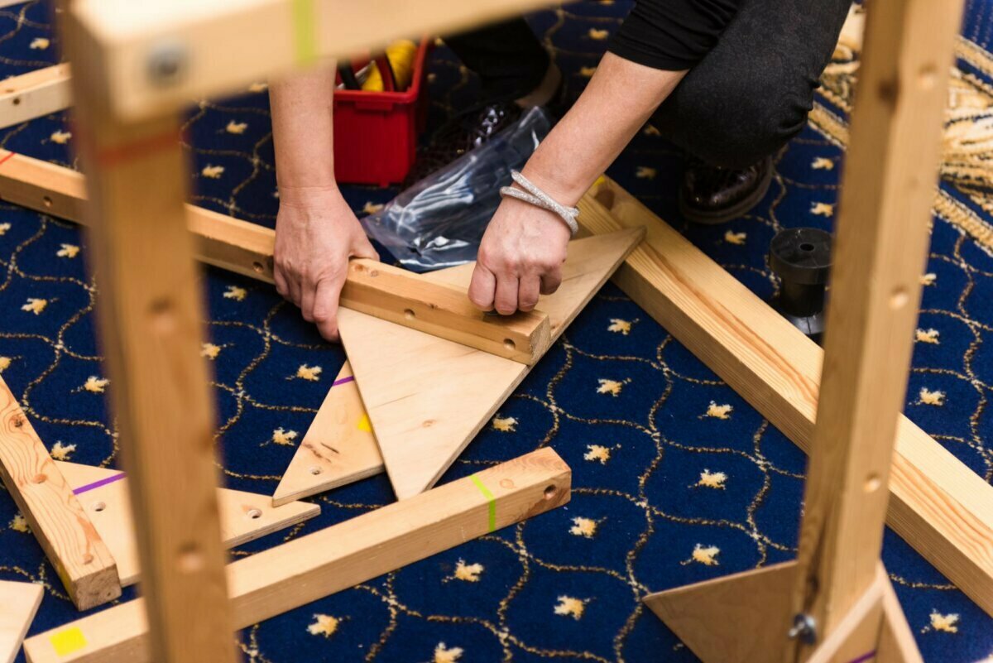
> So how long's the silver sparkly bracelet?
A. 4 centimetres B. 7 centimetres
B. 7 centimetres
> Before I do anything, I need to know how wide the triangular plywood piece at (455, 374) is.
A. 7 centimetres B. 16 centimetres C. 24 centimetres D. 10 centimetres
B. 16 centimetres
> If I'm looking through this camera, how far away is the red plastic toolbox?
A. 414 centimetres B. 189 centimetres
B. 189 centimetres
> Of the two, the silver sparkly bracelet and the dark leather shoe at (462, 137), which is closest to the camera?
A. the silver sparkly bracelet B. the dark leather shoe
A. the silver sparkly bracelet
